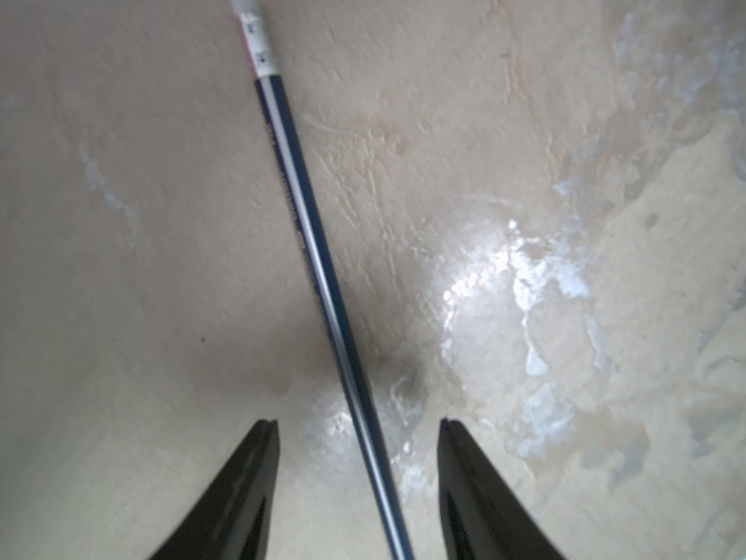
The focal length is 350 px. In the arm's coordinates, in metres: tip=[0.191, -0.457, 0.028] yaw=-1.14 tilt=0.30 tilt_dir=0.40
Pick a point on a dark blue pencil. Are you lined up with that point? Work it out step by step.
Dark blue pencil: at (322, 284)
Spot straight below the gripper: (366, 425)
Offset right in the image ≈ -0.012 m
Offset up in the image ≈ 0.040 m
Image right, in the arm's axes = (cos(yaw), sin(yaw)) = (cos(-1.14), sin(-1.14)) = (0.418, -0.909)
Image up, in the arm's axes = (-sin(yaw), cos(yaw)) = (0.909, 0.418)
Move = offset right × image right + offset up × image up = -0.012 × (0.418, -0.909) + 0.040 × (0.909, 0.418) = (0.031, 0.028) m
New position = tip + move = (0.191, -0.457) + (0.031, 0.028) = (0.222, -0.429) m
Length of the move = √(0.031² + 0.028²) = 0.042 m
Lined up (within 0.02 m)? 0.042 ≥ 0.02, so no
